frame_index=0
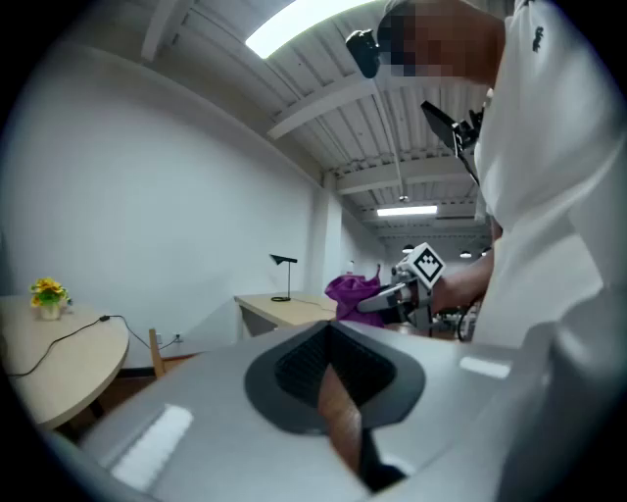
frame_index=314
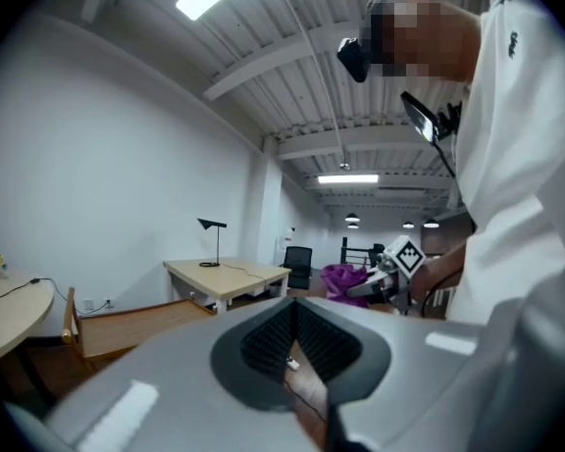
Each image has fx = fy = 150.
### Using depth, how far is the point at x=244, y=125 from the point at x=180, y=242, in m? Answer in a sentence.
The actual distance between the point at x=244, y=125 and the point at x=180, y=242 is close to 1.85 m.

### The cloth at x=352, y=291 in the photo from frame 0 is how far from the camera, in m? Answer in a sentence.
The picture puts the cloth at x=352, y=291 in the photo from frame 0 at a depth of 0.25 m.

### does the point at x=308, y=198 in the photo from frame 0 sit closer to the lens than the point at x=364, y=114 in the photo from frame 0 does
Nope

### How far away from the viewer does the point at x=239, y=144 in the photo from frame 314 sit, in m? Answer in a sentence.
The point at x=239, y=144 in the photo from frame 314 appears at a camera distance of 2.04 m.

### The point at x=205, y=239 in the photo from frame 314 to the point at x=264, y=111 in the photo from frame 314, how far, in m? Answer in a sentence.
A straight line from the point at x=205, y=239 in the photo from frame 314 to the point at x=264, y=111 in the photo from frame 314 would be 2.00 m long.

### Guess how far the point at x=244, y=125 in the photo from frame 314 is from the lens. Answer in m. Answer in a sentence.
The depth at the point at x=244, y=125 in the photo from frame 314 is 1.92 m.

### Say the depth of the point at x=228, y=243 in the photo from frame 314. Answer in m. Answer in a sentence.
The point at x=228, y=243 in the photo from frame 314 appears at a camera distance of 1.98 m.

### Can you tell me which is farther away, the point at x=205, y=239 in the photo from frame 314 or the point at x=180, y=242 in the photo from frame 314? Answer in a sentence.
Out of the point at x=205, y=239 in the photo from frame 314 and the point at x=180, y=242 in the photo from frame 314, the one further from the camera is the point at x=205, y=239 in the photo from frame 314.

